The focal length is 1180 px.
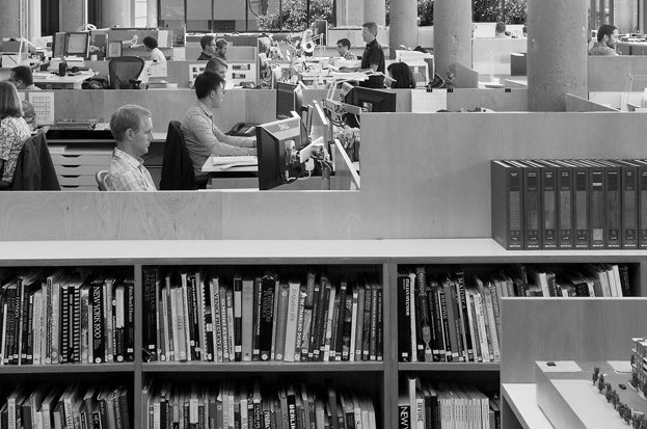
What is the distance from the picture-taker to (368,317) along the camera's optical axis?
412 cm

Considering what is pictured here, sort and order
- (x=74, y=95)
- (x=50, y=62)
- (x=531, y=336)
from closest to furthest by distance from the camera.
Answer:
(x=531, y=336), (x=74, y=95), (x=50, y=62)

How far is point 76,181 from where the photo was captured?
904 cm

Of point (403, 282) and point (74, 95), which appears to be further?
point (74, 95)

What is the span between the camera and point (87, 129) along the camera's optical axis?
9.22 metres

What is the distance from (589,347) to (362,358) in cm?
149

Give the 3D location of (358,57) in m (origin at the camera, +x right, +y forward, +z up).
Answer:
(0.52, 17.41, 2.32)

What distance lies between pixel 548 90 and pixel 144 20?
26672 mm

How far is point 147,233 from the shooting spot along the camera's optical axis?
430 centimetres

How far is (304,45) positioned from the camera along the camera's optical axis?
1827 cm

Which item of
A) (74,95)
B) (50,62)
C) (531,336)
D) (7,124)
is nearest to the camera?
(531,336)

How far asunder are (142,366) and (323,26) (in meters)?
20.0

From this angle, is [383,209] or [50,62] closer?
[383,209]

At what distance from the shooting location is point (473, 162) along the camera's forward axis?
4465 millimetres

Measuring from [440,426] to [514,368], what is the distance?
1.38 m

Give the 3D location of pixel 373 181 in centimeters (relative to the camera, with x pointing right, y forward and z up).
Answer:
(18, 441, 12)

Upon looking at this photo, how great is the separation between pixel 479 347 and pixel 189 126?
3.62m

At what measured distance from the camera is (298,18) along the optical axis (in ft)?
116

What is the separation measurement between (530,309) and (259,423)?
1.58 meters

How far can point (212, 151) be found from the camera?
729cm

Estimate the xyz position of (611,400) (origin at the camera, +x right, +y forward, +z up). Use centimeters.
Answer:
(55, 232, -35)

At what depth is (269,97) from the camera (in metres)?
9.22
